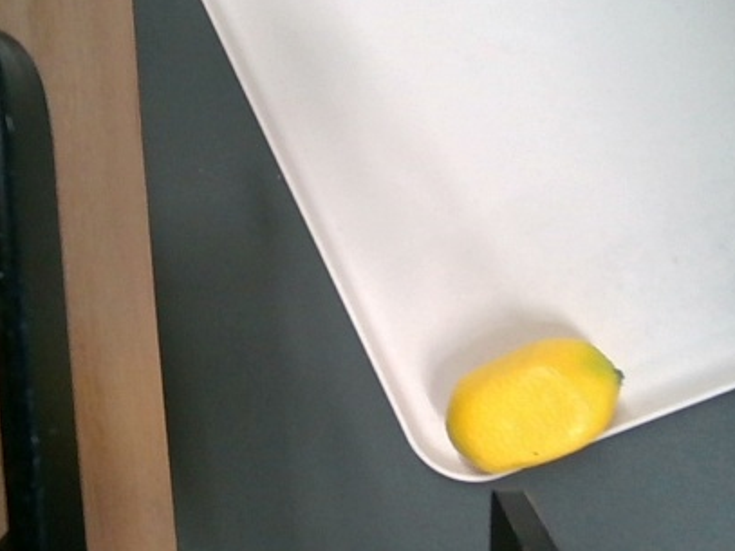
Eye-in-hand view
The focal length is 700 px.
Operator: How far back from the lens is pixel [575, 396]? Roughly is fine.
Robot: approximately 13 inches
Operator: Please tell me the depth of pixel [441, 327] as seen from the camera. Roughly is fine.
Robot: approximately 15 inches
Operator: How far is the small yellow lemon at [531, 403] from where the picture was taken? Roughly is fine.
Robot: approximately 13 inches
Operator: How far does pixel [651, 293] lie from the point of view of this shot? Roughly is fine.
Robot: approximately 14 inches
Operator: How far does pixel [643, 322] lie from the point of view of this shot? Roughly is fine.
Robot: approximately 14 inches
Operator: Work out how far pixel [696, 320] is from the camera's viewpoint. Roughly is fine.
Robot: approximately 14 inches
